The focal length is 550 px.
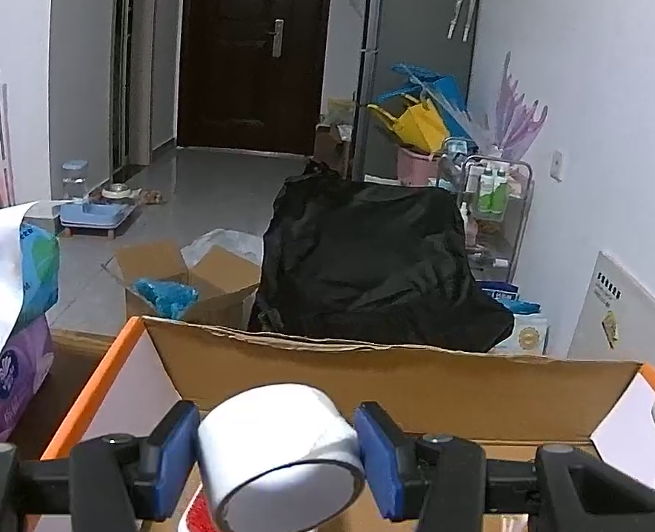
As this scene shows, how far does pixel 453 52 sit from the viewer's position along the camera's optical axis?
2.650 metres

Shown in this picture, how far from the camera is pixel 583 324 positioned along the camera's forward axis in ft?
4.404

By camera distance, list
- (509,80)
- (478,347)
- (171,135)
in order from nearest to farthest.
(478,347)
(509,80)
(171,135)

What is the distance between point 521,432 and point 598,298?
1.085 metres

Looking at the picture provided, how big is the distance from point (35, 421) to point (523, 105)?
198.8cm

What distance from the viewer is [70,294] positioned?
6.480 feet

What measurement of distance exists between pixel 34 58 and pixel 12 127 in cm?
35.0

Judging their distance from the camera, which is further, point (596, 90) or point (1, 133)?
point (1, 133)

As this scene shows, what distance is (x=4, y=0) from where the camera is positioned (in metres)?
2.019

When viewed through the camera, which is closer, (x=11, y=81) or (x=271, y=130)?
(x=11, y=81)

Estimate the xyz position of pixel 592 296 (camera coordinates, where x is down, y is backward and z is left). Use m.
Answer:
(0.073, -1.313, -0.684)

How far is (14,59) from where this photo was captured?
213.4 cm

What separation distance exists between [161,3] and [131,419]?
162.37 inches

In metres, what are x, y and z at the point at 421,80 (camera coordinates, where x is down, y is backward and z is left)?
(-0.853, -2.439, -0.441)

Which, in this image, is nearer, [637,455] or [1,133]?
[637,455]

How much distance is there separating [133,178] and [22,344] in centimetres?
340.5

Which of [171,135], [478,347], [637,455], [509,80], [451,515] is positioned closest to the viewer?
[451,515]

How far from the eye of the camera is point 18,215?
245 mm

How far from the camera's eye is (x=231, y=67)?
429.3cm

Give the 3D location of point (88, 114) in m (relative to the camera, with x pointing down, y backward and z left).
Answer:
(-0.841, -2.758, 1.294)

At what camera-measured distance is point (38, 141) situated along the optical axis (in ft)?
7.545

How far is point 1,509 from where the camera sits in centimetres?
6.8

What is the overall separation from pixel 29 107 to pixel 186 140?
7.562 ft
